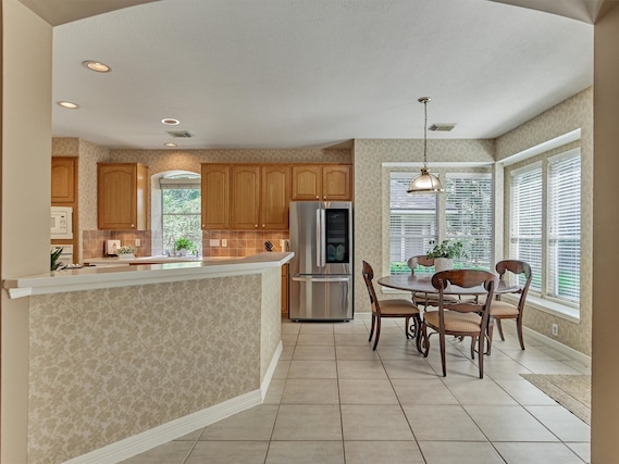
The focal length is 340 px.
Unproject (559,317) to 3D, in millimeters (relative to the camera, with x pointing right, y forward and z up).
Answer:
(2597, 3471, -890)

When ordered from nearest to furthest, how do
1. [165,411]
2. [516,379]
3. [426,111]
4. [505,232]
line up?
[165,411]
[516,379]
[426,111]
[505,232]

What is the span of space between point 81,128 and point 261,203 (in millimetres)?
2448

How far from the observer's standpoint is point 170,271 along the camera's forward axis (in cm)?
191

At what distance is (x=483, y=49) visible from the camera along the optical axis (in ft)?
7.99

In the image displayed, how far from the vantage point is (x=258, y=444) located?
1987 mm

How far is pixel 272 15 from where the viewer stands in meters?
2.11

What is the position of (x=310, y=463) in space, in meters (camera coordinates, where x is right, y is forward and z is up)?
(0.01, 1.82, -1.23)

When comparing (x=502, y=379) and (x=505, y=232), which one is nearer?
(x=502, y=379)

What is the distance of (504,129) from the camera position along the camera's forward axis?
14.2 ft

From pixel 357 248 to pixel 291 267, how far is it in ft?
3.20

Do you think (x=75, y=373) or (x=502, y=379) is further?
(x=502, y=379)

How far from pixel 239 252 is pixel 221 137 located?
179 centimetres

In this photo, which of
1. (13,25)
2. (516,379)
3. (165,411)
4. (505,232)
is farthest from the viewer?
(505,232)

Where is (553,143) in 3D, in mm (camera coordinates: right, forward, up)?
(2654, 3644, 959)

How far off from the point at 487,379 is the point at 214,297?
7.60 ft

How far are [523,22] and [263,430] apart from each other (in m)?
3.03

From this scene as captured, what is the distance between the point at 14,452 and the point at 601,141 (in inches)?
115

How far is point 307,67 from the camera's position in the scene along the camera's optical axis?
2.74 metres

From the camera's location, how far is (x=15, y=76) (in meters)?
1.54

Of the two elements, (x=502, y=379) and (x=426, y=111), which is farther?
(x=426, y=111)

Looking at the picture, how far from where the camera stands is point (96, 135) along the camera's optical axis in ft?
15.5

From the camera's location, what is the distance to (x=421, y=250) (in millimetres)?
5154
